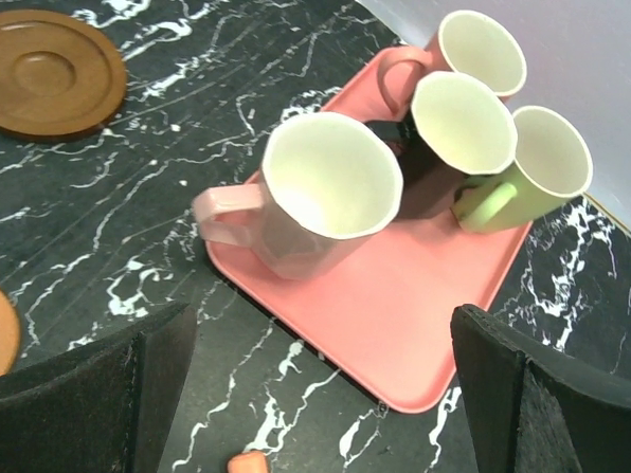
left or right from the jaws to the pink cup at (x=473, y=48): right
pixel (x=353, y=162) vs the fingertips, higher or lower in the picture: higher
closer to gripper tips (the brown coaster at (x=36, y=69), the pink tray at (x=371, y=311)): the pink tray
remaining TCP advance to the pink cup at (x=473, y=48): 29.3 cm
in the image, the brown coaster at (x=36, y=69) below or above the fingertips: above
